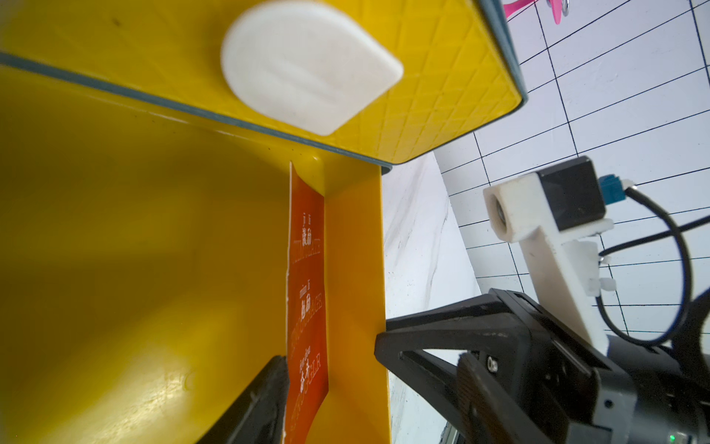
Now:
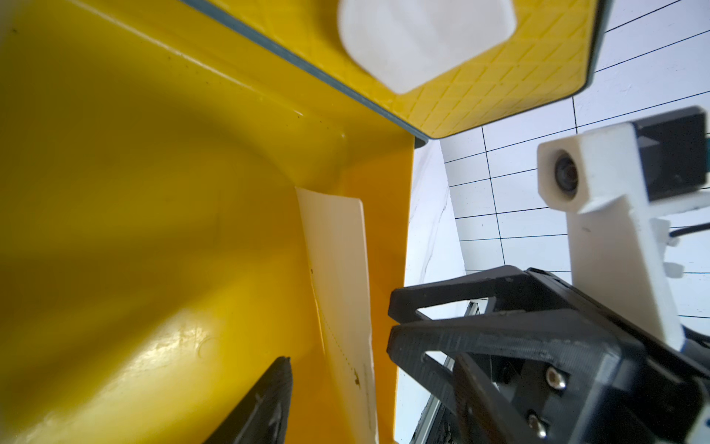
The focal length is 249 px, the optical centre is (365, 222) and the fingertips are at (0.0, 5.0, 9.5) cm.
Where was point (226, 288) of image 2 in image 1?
[206, 323]
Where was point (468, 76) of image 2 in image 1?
[398, 108]
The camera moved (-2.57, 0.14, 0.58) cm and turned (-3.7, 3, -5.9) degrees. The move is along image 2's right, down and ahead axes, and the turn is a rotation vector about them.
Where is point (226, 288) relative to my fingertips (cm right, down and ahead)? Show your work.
Match in image 1: (206, 323)
Lens distortion: small
Corrected for the turn = (206, 323) rotated by (3.7, -3, 5.9) degrees = (182, 290)
Disparity in x = 182 - 226 = -44 px
Pixels from centre = 182 - 365 = -183 px
Depth = (focal length * move right - pixels from centre * move ahead) / disparity = (249 * (-2.57) - (-183) * 0.58) / (-44) = (-639.93 - (-106.14)) / (-44) = -533.79 / (-44) = 12.1 cm
Right of the camera ~ -6.8 cm
Down from the camera ~ 3.0 cm
From the fingertips = (right, down, depth) - fingertips = (-6.8, 3.0, 12.1) - (0.0, 5.0, 9.5) = (-6.8, -2.0, 2.6) cm
Between the fingers? no
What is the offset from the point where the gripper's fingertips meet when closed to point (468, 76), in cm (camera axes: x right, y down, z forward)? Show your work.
Match in image 1: (398, 108)
Lens distortion: small
Corrected for the turn = (398, 108) rotated by (3.7, -3, 5.9) degrees = (398, 92)
Disparity in x = 398 - 468 = -70 px
Pixels from centre = 398 - 365 = 33 px
Depth = (focal length * move right - pixels from centre * move ahead) / disparity = (249 * (-2.57) - 33 * 0.58) / (-70) = (-639.93 - 19.14) / (-70) = -659.07 / (-70) = 9.4 cm
Right of the camera ~ 3.9 cm
Down from the camera ~ -5.2 cm
From the fingertips = (right, down, depth) - fingertips = (3.9, -5.2, 9.4) - (0.0, 5.0, 9.5) = (3.9, -10.2, -0.1) cm
Between the fingers? no
